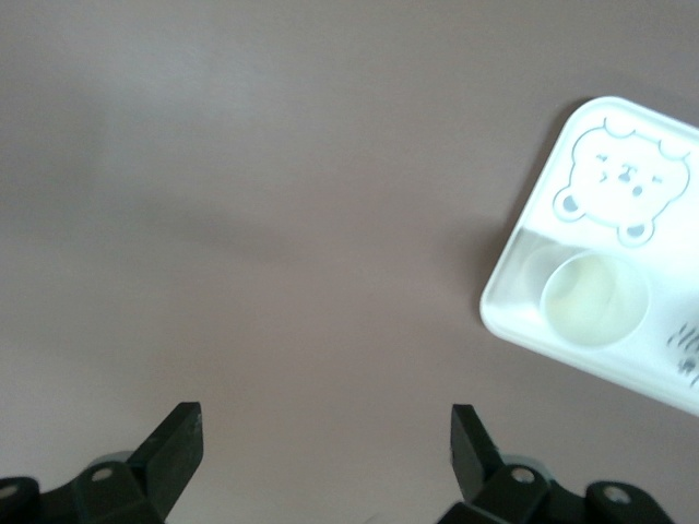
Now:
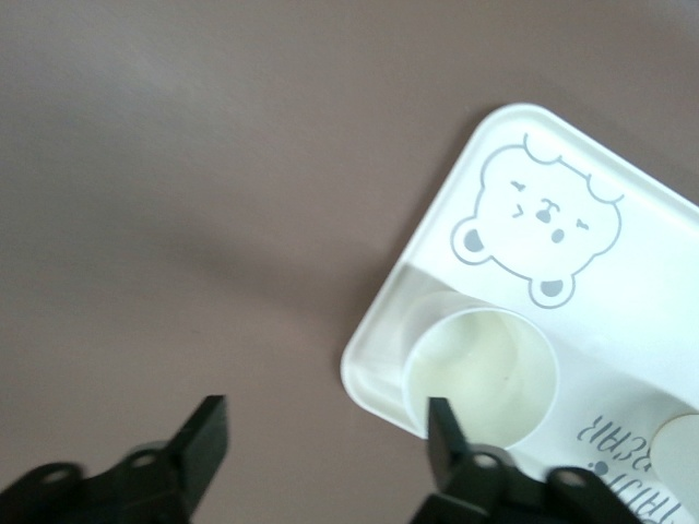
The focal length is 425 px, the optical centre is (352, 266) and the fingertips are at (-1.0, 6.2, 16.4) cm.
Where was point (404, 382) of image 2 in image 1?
[542, 314]
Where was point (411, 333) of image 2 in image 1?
[534, 277]
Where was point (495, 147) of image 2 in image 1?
[581, 132]
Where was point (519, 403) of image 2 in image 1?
[621, 315]
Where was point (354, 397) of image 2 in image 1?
[493, 330]
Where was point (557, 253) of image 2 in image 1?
[638, 204]
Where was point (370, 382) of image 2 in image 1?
[503, 318]
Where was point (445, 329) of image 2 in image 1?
[558, 272]
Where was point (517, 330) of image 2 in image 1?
[614, 266]
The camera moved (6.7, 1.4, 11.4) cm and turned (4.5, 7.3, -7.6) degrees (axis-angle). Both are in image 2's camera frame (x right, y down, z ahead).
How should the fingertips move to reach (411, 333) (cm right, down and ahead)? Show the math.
Same point in image 1: (534, 277)
Lens distortion: small
With the camera's turn undone = (534, 277) rotated by (-4.5, -7.3, 7.6) degrees = (469, 329)
Shift in x = 469 - 411 = 58 px
Pixels from centre = 469 - 352 = 117 px
Depth = (focal length * move right - pixels from centre * move ahead) / shift = (425 * 6.7 - 117 * 11.4) / 58 = (2847.5 - 1333.8) / 58 = 1513.7 / 58 = 26.1 cm
Right of the camera = (x - centre x) * depth / focal length = (411 - 352) * 26.1 / 425 = 3.6 cm
Down from the camera = (y - centre y) * depth / focal length = (333 - 266) * 26.1 / 425 = 4.1 cm
Offset = (right, down, depth) - fingertips = (3.6, 4.1, 26.1) - (-1.0, 6.2, 16.4) = (4.6, -2.1, 9.7) cm
Between the fingers? no
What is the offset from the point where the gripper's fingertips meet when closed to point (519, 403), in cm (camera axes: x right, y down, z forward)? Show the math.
Same point in image 1: (621, 315)
Lens distortion: small
With the camera's turn undone = (621, 315) rotated by (-4.5, -7.3, 7.6) degrees = (544, 375)
Shift in y = 375 - 403 = -28 px
Pixels from centre = 375 - 266 = 109 px
Depth = (focal length * move down - pixels from centre * move ahead) / shift = (425 * 1.4 - 109 * 11.4) / (-28) = (595 - 1242.6) / (-28) = -647.6 / (-28) = 23.1 cm
Right of the camera = (x - centre x) * depth / focal length = (519 - 352) * 23.1 / 425 = 9.1 cm
Down from the camera = (y - centre y) * depth / focal length = (403 - 266) * 23.1 / 425 = 7.4 cm
Offset = (right, down, depth) - fingertips = (9.1, 7.4, 23.1) - (-1.0, 6.2, 16.4) = (10.1, 1.2, 6.7) cm
Between the fingers? no
